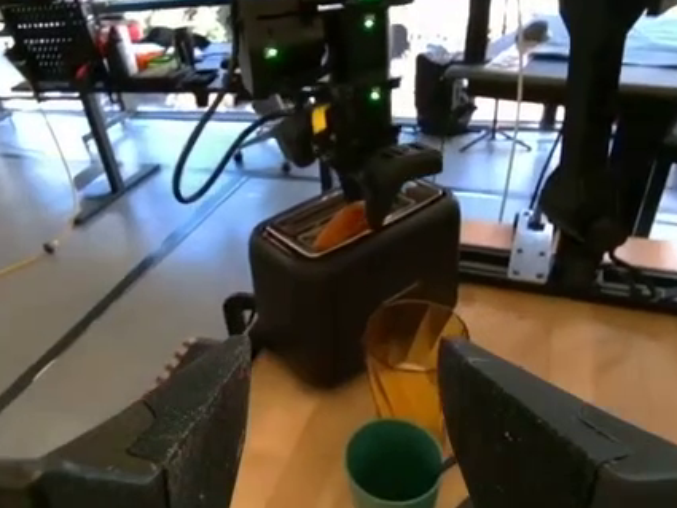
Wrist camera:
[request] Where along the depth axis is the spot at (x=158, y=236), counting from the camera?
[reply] 8.6 ft
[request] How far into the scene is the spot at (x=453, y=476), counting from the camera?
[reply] 1.6 ft
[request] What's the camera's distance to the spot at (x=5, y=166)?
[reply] 11.5 ft
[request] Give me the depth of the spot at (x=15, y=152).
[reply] 12.2 ft
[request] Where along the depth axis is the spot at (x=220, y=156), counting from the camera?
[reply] 11.1 ft
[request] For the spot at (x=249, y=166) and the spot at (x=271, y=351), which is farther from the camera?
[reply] the spot at (x=249, y=166)
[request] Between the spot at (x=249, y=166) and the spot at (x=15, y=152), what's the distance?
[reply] 6.4 ft
